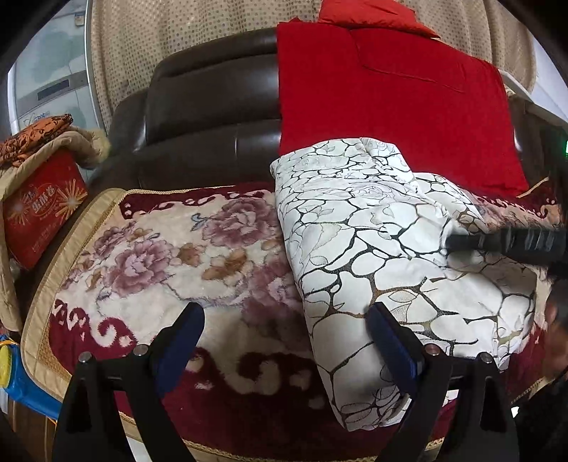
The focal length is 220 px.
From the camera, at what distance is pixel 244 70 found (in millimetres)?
456

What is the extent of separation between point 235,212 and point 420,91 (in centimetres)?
58.7

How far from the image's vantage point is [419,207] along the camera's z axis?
0.152 m

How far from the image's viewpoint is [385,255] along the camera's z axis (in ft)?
0.423

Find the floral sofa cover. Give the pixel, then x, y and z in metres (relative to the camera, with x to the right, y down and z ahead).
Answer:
(149, 256), at (-0.213, 0.019, 0.302)

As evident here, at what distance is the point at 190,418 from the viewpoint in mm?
140

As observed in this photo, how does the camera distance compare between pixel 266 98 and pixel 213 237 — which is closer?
pixel 213 237

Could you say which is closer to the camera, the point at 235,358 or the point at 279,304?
the point at 235,358

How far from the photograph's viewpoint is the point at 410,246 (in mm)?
132

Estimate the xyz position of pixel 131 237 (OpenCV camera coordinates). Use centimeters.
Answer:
(-29.4, -1.3, 35.1)

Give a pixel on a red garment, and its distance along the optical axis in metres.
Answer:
[391, 107], 0.425 metres

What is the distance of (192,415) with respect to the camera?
142mm

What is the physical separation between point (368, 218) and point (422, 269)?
0.060 metres

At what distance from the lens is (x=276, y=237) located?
30.4 centimetres

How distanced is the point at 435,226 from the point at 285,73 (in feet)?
1.739

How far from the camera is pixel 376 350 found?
9.0cm

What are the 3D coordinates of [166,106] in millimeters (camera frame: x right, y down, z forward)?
(-368, -438, 514)

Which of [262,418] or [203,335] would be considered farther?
[203,335]

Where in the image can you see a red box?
(43, 210)

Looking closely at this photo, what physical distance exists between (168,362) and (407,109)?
0.646 m
